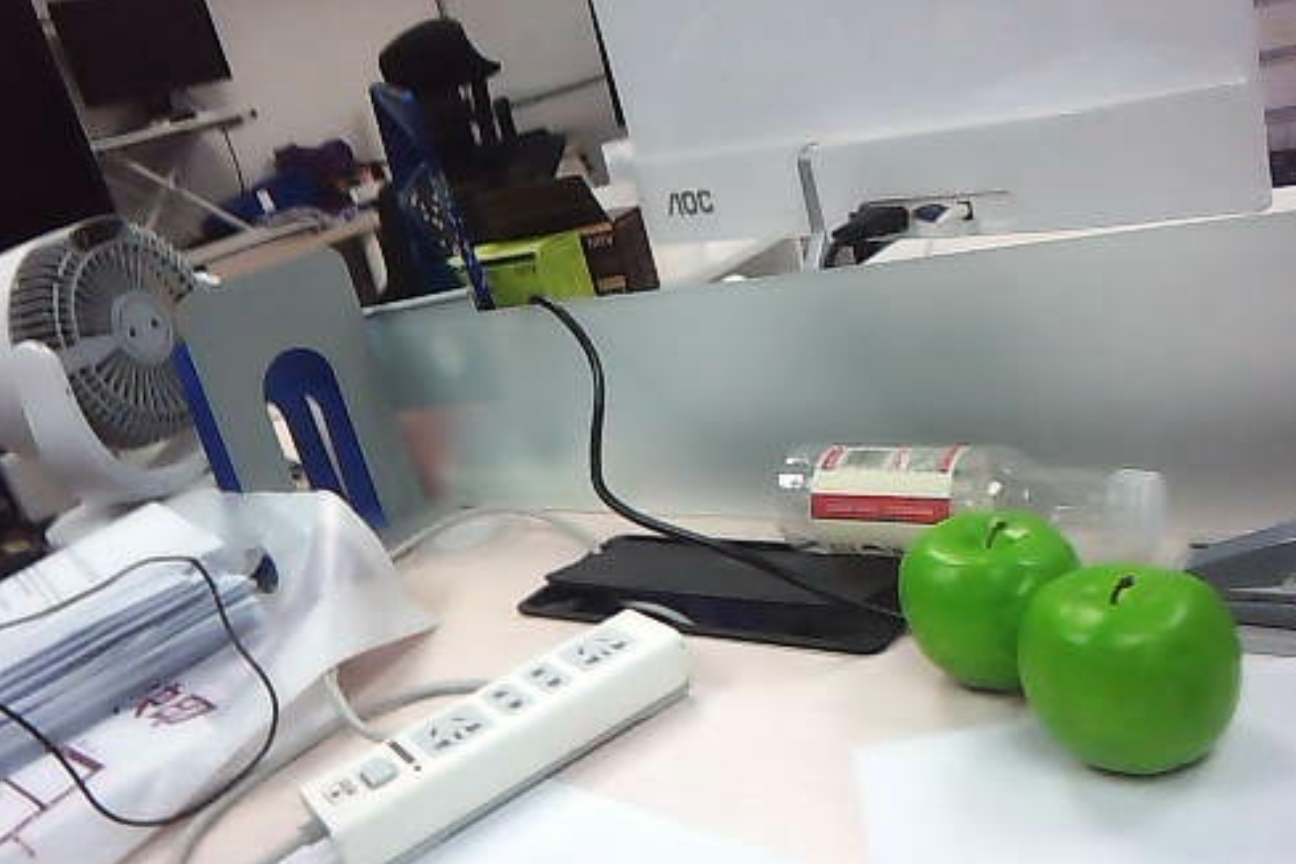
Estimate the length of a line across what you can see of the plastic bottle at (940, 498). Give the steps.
True size ≈ 20.7 cm
Endpoints: (777, 492), (1163, 508)
Apparent size = √((1163 - 777)² + (508 - 492)²) = 386 px
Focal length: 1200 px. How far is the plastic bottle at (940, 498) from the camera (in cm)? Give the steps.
Depth = focal length × true size / apparent size = 1200 × 20.7 / 386 = 64.4 cm
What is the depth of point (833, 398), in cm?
74.1
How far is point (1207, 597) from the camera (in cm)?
45.3
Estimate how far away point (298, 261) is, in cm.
93.3
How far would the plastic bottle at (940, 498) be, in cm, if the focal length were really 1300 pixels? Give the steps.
Depth = focal length × true size / apparent size = 1300 × 20.7 / 386 = 69.7 cm
